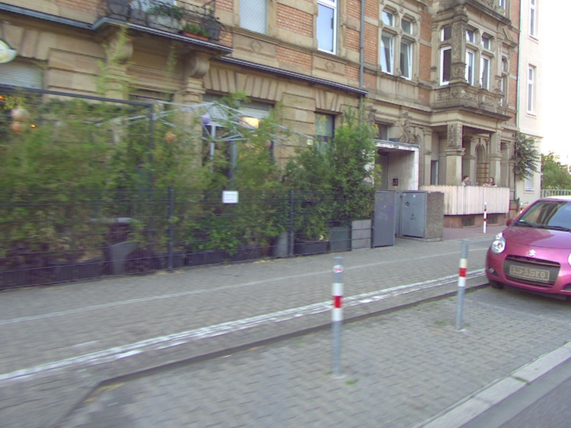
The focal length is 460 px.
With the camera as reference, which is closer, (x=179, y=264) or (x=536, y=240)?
(x=536, y=240)

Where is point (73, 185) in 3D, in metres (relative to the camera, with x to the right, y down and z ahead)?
(-2.91, -0.38, 6.24)

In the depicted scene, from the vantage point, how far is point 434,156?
1830 cm

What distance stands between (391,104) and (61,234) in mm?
12304

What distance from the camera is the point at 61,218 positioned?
611cm

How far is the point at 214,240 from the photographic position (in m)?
7.64

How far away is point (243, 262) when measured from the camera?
808 centimetres

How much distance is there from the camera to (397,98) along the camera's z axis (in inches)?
613

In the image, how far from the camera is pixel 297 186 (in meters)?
9.43

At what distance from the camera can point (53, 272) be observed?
6152 millimetres

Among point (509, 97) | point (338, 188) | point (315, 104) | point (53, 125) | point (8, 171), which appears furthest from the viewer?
point (509, 97)

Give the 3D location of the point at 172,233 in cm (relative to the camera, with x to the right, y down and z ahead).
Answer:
(-176, 30, 715)

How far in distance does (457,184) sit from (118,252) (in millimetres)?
12639

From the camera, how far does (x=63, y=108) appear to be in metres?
6.79

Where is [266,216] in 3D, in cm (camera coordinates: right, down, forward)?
(-35, 5, 874)

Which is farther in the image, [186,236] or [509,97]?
[509,97]

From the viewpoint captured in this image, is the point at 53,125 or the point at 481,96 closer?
the point at 53,125

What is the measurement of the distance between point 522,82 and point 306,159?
17.5 metres

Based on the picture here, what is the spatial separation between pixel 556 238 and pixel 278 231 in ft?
14.6

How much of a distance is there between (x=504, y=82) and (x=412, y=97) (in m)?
4.62

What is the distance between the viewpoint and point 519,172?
2221 cm

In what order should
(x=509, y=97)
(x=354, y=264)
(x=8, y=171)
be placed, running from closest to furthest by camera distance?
(x=8, y=171), (x=354, y=264), (x=509, y=97)

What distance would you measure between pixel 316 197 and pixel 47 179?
506 centimetres
